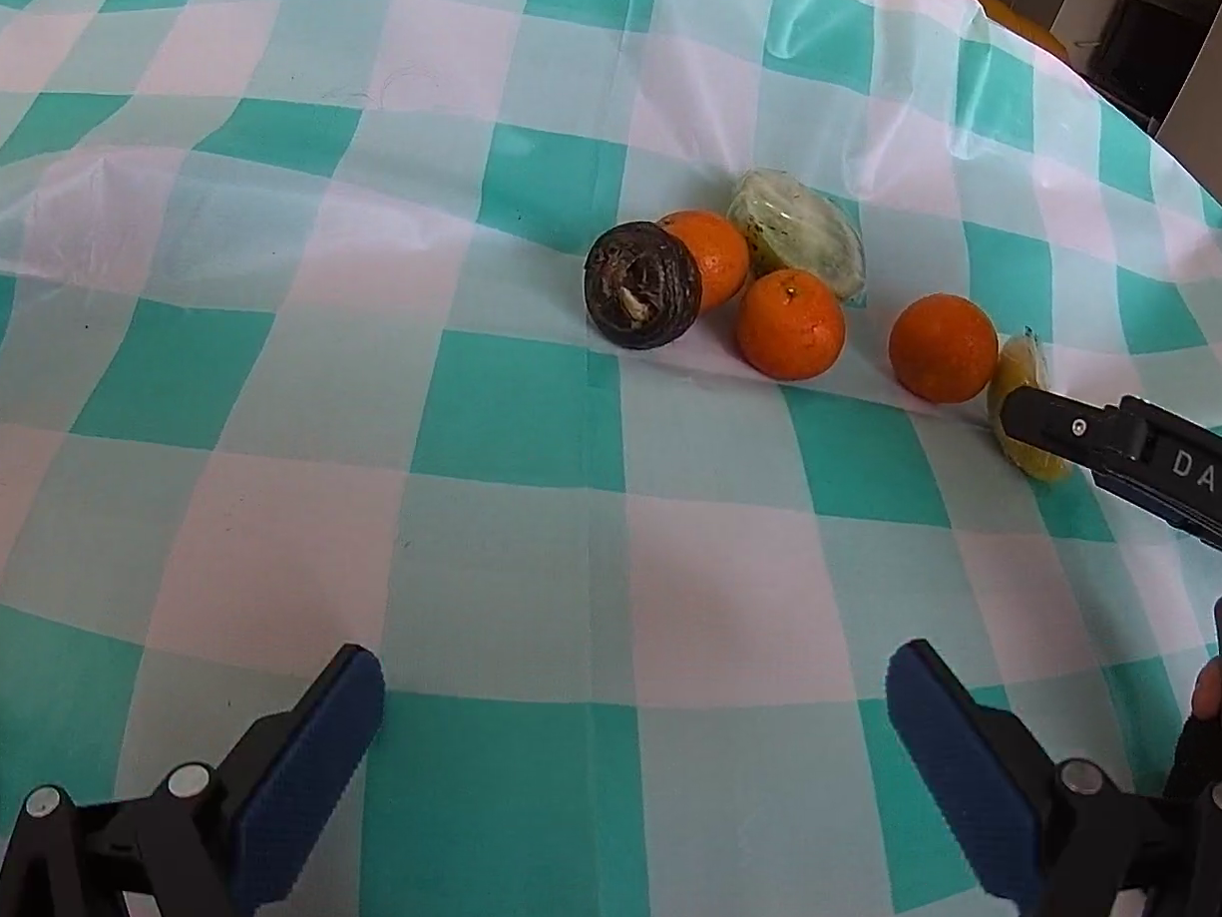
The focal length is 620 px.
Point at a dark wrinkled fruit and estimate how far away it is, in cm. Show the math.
Pixel: (641, 273)
Opposite edges: (585, 290), (700, 280)
Span in the image = √((700 − 585)² + (290 − 280)²) = 115 px
Actual span ≈ 3.6 cm
Distance = focal length × actual span ÷ span in the image = 620 × 3.6 ÷ 115 = 19.4 cm
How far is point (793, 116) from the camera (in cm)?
24.4
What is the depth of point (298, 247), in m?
0.179
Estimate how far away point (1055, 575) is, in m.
0.191
